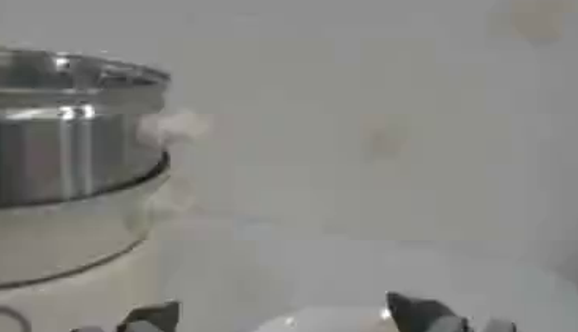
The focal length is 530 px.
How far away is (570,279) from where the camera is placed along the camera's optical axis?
2.237 ft

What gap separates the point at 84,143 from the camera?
0.33 m

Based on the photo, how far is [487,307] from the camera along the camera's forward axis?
56.1 cm

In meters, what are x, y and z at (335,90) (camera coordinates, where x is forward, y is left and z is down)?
(0.654, -0.057, -0.092)

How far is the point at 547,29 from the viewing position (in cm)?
61.6

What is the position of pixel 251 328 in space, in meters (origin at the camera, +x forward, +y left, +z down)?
(0.474, 0.034, 0.149)

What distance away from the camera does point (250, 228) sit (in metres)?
0.67

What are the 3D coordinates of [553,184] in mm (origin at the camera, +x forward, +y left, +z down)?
(655, -325, 23)

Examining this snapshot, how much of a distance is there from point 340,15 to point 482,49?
171 millimetres

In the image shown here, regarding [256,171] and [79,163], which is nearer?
[79,163]

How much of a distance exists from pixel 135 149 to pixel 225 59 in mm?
323

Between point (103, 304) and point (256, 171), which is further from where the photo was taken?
point (256, 171)

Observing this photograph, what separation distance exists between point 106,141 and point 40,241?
0.248ft

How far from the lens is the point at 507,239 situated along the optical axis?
678 millimetres

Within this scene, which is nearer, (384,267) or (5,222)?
(5,222)

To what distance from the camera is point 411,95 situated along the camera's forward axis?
64.7cm

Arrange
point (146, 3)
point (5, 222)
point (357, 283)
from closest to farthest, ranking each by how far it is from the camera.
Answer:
point (5, 222) → point (357, 283) → point (146, 3)

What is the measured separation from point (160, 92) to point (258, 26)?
297 mm

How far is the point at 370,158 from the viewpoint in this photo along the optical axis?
66.8 cm

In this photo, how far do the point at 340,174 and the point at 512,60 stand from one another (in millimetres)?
242

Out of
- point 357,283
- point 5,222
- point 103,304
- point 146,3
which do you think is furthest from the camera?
point 146,3

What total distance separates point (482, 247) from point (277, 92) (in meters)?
0.33

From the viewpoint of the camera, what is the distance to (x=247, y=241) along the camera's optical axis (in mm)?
640
